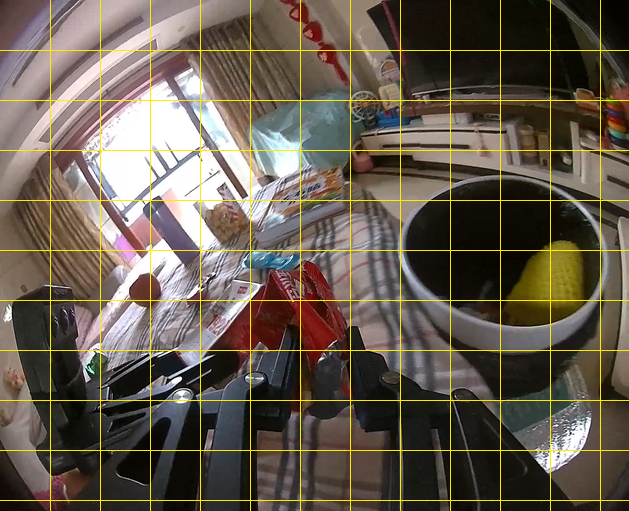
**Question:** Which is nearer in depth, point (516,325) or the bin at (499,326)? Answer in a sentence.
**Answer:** That would be the bin at (499,326).

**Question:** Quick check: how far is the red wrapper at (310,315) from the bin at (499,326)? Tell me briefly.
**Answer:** Looks like 4.3 inches.

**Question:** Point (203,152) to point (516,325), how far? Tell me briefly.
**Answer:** Looks like 164.4 inches.

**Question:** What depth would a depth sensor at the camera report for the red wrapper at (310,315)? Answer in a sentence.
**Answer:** I'd estimate 3.5 inches.

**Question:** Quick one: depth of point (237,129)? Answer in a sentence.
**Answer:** It's roughly 81.9 inches from the lens.

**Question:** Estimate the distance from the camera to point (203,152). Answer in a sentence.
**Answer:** The depth is 127.5 inches.

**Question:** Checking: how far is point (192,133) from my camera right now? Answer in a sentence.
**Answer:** The camera is 117.0 inches from point (192,133).

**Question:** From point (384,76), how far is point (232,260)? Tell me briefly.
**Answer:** 73.6 inches or so.

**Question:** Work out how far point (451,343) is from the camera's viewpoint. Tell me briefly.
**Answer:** 5.6 inches.

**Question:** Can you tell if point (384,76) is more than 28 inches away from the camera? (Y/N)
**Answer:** Y.

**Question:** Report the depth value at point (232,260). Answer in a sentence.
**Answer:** The camera is 16.8 inches from point (232,260).

